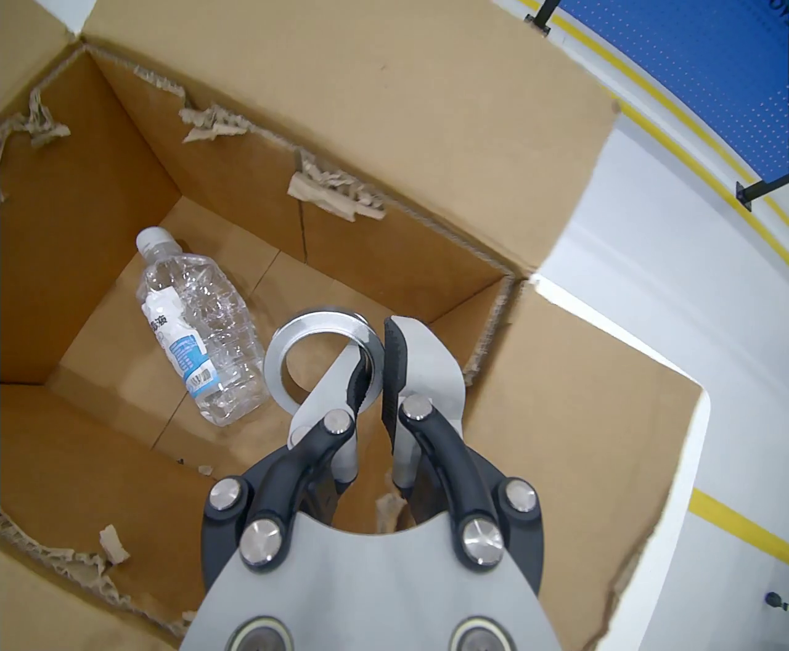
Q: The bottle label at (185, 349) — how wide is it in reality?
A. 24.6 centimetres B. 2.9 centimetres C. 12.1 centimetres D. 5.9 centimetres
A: B
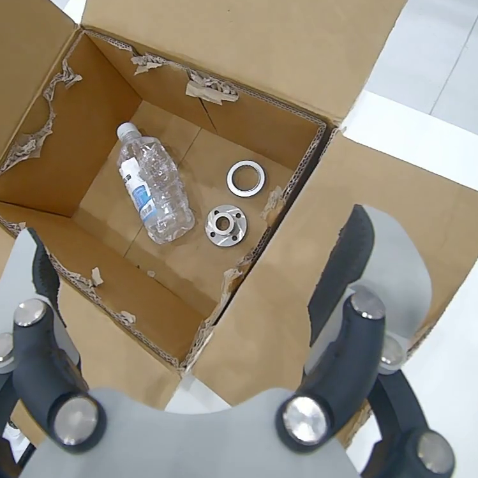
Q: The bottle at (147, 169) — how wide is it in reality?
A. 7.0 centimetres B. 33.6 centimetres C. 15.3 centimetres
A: A
